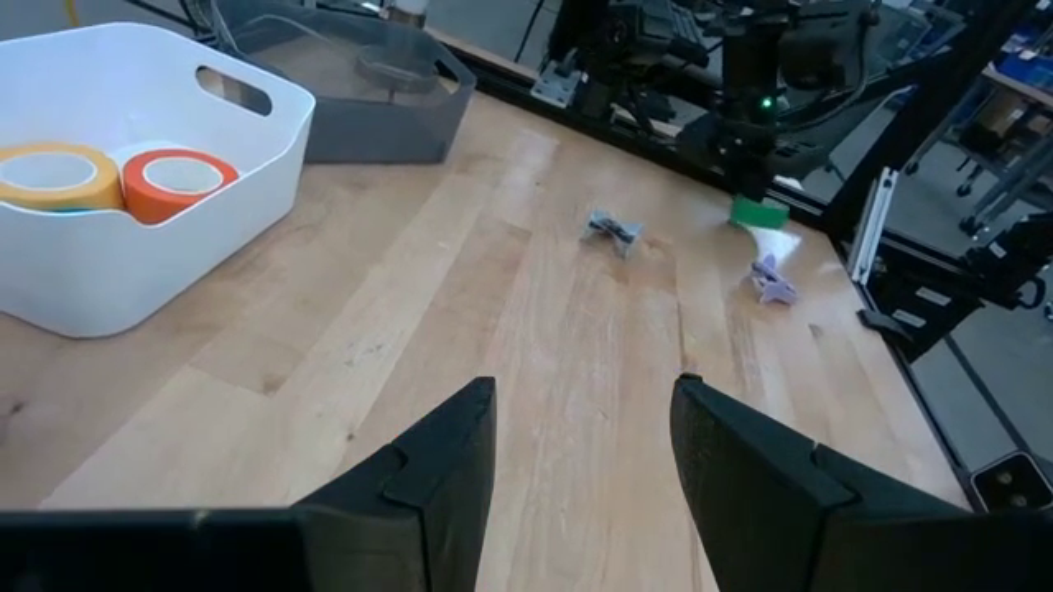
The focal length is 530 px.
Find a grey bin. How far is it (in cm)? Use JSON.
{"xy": [364, 60], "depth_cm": 58.5}
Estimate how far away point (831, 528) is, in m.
0.057
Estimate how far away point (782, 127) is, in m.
0.542
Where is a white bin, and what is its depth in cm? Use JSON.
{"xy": [104, 91], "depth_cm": 34.1}
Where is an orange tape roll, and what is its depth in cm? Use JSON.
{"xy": [173, 175], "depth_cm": 32.4}
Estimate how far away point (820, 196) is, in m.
0.718
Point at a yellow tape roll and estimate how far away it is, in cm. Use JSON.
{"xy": [60, 175], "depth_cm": 29.2}
